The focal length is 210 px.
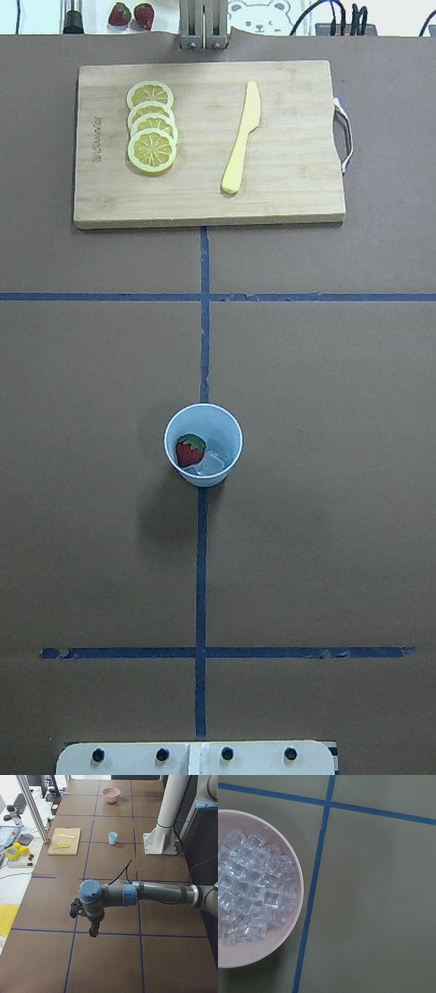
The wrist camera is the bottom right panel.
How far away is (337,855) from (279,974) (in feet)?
0.756

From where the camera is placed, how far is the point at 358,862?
0.365 meters

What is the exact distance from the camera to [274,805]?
0.358m

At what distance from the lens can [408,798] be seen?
1.202 ft

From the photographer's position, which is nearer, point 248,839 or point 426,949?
point 248,839

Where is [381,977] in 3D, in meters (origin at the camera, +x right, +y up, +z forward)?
(0.095, -0.163, 0.370)

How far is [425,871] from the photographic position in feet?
1.213

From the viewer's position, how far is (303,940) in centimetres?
36.4

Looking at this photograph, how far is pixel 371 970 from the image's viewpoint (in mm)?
370

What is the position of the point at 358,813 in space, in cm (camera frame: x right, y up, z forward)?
(5.4, 12.2, 36.4)

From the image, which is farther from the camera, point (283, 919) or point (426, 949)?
point (426, 949)

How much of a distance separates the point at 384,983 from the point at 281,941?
0.215m

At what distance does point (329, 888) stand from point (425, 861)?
17.2 cm

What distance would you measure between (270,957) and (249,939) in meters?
0.065

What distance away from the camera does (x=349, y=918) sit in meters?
0.367

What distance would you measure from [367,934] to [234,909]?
0.222 metres

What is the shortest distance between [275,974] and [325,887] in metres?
0.174

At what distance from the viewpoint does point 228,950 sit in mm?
300

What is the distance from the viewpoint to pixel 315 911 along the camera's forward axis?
36.4 cm

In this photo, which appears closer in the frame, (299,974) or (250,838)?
(250,838)

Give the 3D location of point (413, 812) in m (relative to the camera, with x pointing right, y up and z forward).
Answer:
(0.149, 0.124, 0.367)
